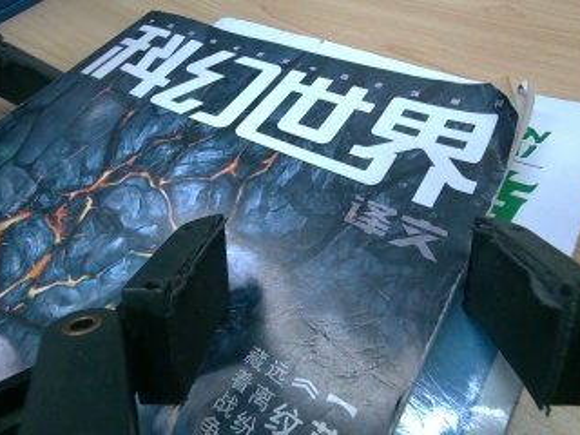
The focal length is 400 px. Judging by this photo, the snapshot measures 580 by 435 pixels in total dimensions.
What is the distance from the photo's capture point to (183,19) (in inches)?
7.72

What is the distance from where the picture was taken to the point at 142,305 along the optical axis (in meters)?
0.064

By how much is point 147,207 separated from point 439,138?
8.7cm

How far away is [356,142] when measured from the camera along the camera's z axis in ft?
0.396

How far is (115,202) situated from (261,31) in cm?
11.0

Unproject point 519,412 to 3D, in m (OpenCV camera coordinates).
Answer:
(0.060, 0.051, 0.098)

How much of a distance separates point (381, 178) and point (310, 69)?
7.3cm

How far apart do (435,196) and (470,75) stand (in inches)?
4.36

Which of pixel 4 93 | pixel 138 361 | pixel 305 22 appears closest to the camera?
pixel 138 361

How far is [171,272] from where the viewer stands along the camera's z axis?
0.069 meters

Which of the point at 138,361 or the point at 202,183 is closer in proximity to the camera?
the point at 138,361

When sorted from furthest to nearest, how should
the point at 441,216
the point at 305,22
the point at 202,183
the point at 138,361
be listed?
1. the point at 305,22
2. the point at 202,183
3. the point at 441,216
4. the point at 138,361

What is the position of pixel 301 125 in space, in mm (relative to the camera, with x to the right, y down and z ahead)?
(4, -31, 132)

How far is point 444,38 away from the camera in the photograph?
0.196 metres

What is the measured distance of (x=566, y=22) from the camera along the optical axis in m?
0.189

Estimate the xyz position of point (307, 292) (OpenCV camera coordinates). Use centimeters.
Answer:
(0.4, 1.7, 9.0)

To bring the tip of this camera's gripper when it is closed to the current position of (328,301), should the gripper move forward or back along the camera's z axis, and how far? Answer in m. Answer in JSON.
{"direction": "back", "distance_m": 0.023}

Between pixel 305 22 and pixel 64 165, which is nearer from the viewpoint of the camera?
pixel 64 165

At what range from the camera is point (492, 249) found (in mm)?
76

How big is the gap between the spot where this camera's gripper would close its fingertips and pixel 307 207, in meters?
0.016

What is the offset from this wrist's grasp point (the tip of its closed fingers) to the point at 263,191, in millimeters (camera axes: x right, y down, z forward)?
(-23, -14, 1)

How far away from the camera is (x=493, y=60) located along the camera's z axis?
18.1 centimetres

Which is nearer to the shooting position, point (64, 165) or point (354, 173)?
point (354, 173)

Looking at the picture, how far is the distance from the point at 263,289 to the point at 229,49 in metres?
0.124

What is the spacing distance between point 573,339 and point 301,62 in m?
0.139

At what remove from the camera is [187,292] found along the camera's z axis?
7.0 centimetres

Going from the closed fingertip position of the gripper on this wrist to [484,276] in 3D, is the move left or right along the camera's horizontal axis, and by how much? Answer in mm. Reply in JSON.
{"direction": "right", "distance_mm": 24}
